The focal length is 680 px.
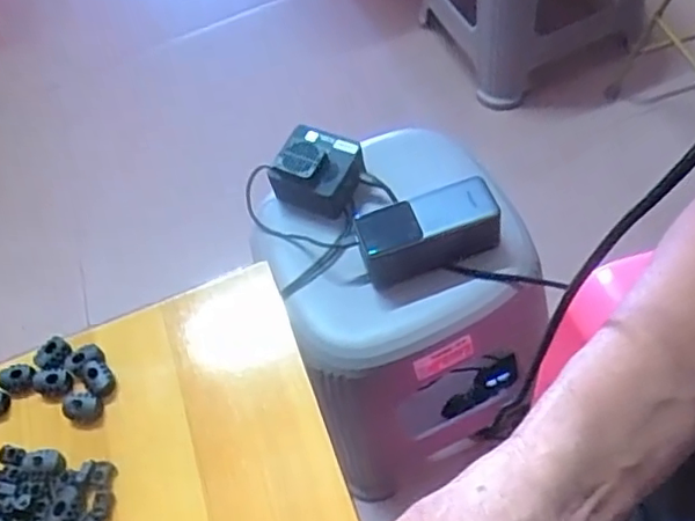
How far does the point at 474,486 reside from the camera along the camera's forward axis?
0.840 ft

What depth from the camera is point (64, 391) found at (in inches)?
16.20

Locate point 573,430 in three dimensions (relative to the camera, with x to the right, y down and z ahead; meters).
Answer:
(0.090, 0.067, 0.269)

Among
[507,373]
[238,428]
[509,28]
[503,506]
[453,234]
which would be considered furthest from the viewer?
[509,28]

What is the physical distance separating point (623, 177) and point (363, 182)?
0.599 m

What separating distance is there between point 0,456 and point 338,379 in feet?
0.993

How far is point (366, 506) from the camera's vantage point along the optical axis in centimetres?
83.5

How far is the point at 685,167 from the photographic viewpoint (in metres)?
0.246

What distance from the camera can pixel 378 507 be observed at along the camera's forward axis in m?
0.835

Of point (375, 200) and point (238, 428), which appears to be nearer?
point (238, 428)

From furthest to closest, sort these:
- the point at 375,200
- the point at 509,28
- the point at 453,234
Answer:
the point at 509,28, the point at 375,200, the point at 453,234

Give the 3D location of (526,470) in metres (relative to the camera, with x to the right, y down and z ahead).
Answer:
(0.068, 0.080, 0.257)

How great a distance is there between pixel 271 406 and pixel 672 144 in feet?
3.171

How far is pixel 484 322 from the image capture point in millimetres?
632

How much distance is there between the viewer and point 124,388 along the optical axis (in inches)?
16.02

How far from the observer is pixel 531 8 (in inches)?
40.01

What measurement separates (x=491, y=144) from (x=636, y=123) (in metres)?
0.261

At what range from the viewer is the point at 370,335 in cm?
63.2

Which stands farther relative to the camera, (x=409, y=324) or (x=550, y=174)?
(x=550, y=174)

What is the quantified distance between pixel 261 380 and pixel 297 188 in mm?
307

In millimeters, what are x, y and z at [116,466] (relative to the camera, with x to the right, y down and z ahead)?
(-130, 116, 382)

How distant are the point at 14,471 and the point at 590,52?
104.9 centimetres

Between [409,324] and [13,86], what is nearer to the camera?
[409,324]
